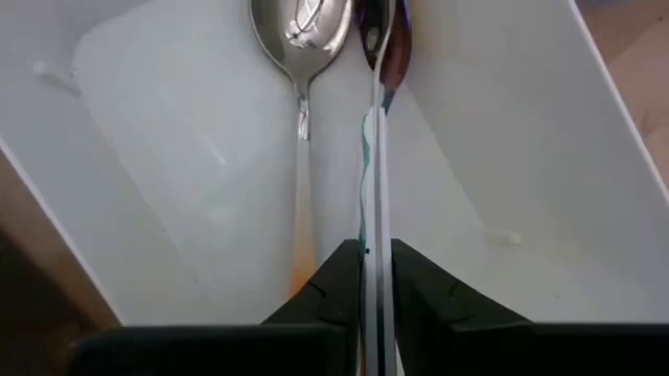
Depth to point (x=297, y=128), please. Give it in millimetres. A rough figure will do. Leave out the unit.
145
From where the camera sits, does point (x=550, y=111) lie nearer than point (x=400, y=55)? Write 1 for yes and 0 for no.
1
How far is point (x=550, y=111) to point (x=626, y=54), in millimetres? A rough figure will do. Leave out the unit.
142
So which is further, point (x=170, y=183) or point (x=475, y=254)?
point (x=475, y=254)
